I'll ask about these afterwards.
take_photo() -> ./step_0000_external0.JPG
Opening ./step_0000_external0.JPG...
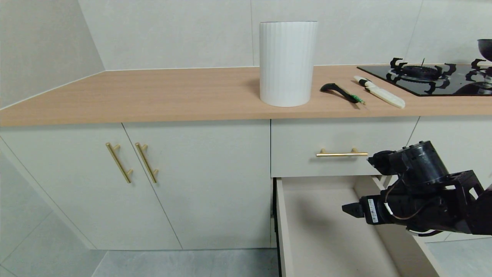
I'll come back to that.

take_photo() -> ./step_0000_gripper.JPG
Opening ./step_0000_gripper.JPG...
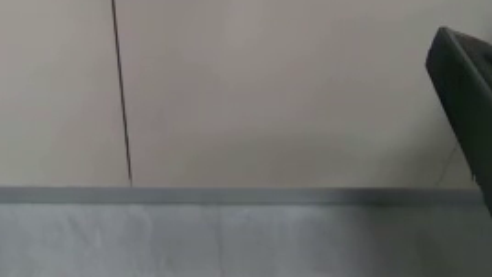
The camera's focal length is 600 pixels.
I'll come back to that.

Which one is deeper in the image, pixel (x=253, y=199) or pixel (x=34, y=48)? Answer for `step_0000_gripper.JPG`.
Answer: pixel (x=253, y=199)
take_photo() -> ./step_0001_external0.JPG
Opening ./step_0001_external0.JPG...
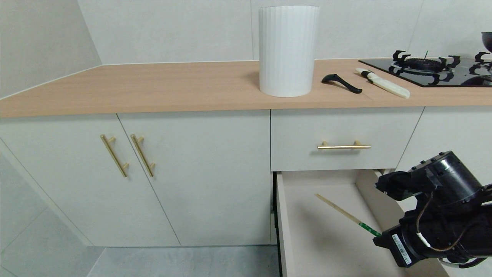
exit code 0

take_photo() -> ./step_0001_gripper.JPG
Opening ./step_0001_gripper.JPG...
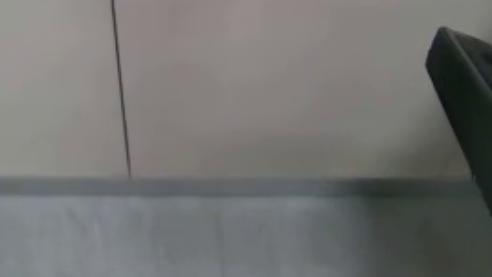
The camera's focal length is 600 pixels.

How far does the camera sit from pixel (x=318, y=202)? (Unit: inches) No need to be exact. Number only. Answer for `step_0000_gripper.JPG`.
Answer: 36
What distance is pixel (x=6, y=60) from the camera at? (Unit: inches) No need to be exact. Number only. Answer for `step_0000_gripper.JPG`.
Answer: 24
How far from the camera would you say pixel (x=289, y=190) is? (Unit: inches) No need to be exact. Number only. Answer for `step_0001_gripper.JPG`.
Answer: 35
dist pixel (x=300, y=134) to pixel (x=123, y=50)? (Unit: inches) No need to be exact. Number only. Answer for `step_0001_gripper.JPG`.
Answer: 10
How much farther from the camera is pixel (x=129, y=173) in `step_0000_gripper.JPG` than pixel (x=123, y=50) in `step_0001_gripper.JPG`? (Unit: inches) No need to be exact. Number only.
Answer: 6
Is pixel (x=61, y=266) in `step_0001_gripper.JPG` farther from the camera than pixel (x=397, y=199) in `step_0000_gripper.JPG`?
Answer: Nope.
